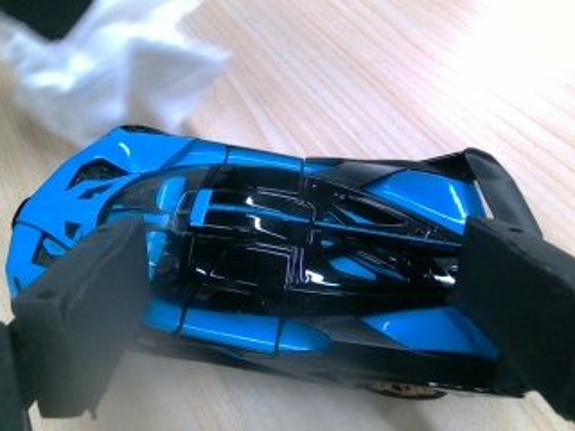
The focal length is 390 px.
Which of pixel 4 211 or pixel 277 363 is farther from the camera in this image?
pixel 4 211

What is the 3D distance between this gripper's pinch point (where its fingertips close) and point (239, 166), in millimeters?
27

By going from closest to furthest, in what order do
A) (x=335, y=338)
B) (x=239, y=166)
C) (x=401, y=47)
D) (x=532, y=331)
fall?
(x=532, y=331) → (x=335, y=338) → (x=239, y=166) → (x=401, y=47)

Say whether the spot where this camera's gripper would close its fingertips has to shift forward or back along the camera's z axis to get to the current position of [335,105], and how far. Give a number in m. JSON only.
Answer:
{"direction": "forward", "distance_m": 0.062}

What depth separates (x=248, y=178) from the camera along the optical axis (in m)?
0.109

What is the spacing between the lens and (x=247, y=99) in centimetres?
17.3

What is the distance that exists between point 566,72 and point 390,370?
0.613 feet

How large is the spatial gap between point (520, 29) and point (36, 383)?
10.18 inches

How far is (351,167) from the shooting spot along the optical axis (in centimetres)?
12.0

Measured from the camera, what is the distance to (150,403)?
0.350 ft

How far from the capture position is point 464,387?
0.087m

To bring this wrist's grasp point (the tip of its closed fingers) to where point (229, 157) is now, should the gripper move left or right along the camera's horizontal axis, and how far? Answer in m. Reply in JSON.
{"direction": "left", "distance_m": 0.021}

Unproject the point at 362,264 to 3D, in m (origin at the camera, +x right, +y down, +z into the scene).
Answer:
(0.019, 0.012, 0.099)

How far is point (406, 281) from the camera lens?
99 mm

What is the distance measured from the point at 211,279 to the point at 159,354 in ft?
0.097

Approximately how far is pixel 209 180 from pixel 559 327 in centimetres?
8.4

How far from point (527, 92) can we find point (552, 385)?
0.165m

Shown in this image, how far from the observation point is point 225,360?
0.344 ft

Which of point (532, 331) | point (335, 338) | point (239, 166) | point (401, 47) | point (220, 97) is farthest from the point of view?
point (401, 47)

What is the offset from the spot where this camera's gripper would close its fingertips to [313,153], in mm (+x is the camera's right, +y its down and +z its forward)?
(7, -31, 46)

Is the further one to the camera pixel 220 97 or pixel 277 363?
pixel 220 97

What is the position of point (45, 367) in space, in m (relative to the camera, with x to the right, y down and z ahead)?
(-0.037, 0.024, 0.058)

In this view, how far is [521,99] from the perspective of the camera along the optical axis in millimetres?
184

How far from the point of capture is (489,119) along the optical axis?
0.176 metres

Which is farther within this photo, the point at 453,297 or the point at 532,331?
the point at 453,297

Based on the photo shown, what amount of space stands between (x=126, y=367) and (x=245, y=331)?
0.043 m

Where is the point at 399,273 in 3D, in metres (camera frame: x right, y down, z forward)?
(0.028, 0.015, 0.100)
